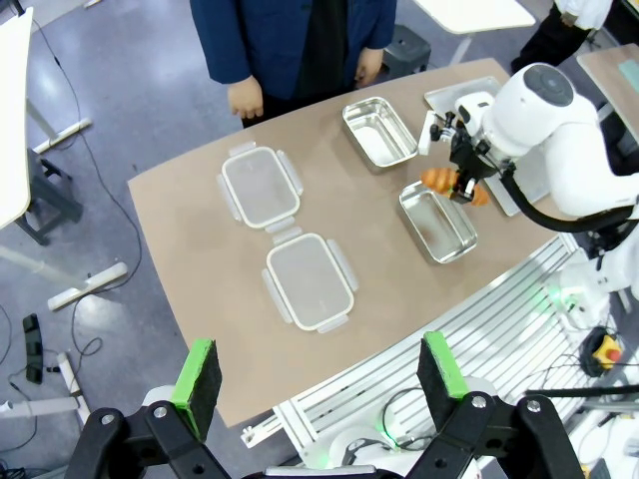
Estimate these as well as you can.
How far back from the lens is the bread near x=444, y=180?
659 mm
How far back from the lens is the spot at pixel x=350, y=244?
774 mm
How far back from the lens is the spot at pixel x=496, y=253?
804 mm
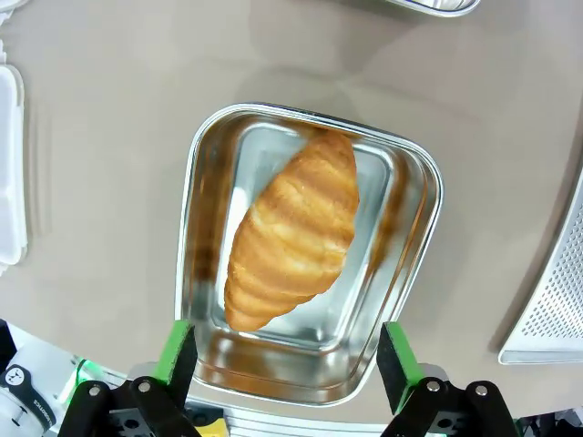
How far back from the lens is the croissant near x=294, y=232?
177 mm
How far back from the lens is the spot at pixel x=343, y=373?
223 mm
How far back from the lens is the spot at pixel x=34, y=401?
337 mm
